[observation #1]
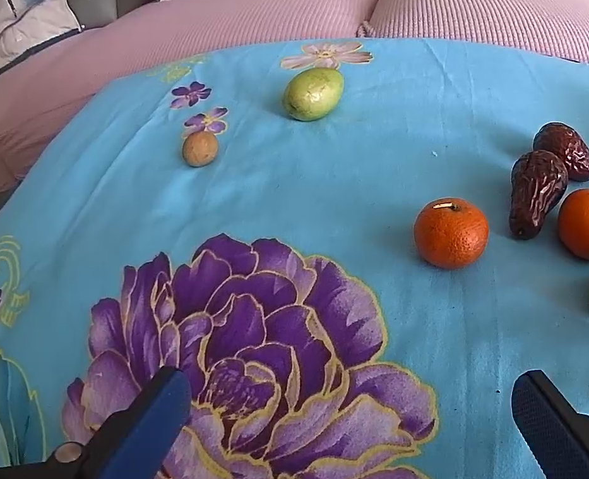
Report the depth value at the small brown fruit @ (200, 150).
Looks like 25.9 cm.
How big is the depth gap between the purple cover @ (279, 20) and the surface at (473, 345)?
33.9 cm, approximately.
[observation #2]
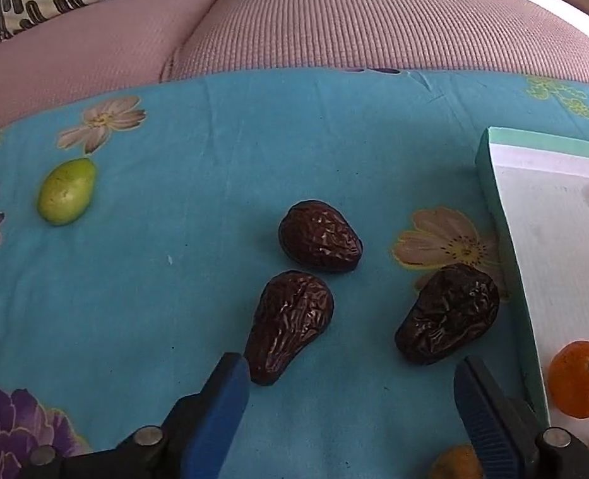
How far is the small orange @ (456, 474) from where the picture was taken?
Maybe 12.0 cm.
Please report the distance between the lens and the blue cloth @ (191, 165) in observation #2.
Looks like 26.3 cm.
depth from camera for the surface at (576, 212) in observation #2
It's about 21.0 cm away.
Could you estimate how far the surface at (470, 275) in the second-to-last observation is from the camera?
Roughly 17.0 cm from the viewpoint.
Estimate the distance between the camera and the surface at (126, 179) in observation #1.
Looks like 27.2 cm.
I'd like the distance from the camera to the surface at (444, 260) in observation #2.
I'd estimate 20.3 cm.
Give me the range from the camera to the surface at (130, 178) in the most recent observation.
Estimated at 26.2 cm.
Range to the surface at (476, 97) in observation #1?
Estimated at 27.0 cm.
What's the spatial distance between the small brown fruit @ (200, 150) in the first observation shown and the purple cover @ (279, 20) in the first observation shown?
Close to 33.6 cm.
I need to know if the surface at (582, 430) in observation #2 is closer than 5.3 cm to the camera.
No.
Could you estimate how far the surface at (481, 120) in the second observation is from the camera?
Maybe 27.5 cm.
